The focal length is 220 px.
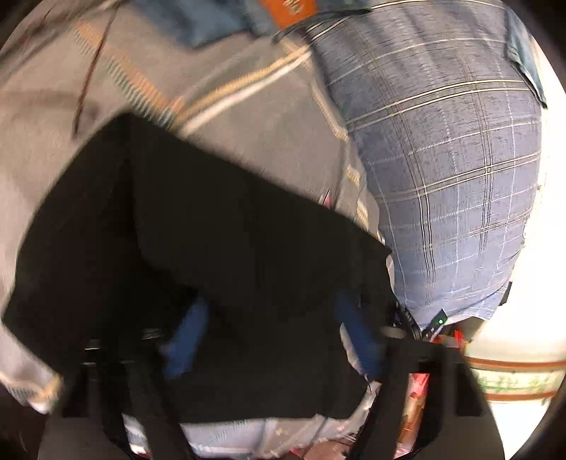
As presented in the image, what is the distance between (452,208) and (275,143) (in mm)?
386

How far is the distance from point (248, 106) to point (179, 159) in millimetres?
91

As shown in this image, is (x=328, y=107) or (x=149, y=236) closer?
(x=149, y=236)

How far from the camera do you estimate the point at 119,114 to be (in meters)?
0.092

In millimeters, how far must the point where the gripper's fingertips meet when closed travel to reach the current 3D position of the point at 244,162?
97

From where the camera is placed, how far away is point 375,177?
0.363 m

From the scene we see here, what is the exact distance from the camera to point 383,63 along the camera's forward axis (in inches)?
8.35

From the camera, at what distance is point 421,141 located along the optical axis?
0.900 ft

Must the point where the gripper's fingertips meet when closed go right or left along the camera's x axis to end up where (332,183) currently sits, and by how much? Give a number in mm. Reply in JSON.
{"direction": "right", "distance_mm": 69}

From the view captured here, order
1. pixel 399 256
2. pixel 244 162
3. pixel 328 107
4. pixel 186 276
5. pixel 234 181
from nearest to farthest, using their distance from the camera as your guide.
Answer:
pixel 186 276
pixel 234 181
pixel 244 162
pixel 328 107
pixel 399 256

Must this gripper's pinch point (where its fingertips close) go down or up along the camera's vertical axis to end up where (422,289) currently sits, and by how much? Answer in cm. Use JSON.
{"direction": "down", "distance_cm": 13.5}

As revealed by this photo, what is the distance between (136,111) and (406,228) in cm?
48.4

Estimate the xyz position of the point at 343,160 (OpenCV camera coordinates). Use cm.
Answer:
(9.1, -9.2, 26.4)

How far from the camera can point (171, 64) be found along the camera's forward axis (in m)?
0.110

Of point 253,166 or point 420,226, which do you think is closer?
point 253,166

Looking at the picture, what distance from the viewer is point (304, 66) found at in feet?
0.707

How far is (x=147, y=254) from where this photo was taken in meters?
0.092

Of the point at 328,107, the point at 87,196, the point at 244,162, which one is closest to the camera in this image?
the point at 87,196

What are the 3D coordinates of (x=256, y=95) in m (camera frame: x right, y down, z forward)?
(-0.015, -0.121, 0.166)

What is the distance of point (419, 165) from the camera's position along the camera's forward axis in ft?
0.995

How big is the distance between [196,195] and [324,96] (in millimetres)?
242

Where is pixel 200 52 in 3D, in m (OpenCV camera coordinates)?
(-0.059, -0.145, 0.125)

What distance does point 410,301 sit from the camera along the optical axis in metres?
0.571

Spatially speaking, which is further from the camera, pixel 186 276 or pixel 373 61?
pixel 373 61

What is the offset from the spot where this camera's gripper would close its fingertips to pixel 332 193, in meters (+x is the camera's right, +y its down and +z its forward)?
(0.069, -0.078, 0.113)

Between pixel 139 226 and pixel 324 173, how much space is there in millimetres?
197

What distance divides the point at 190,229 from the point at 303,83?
0.718 feet
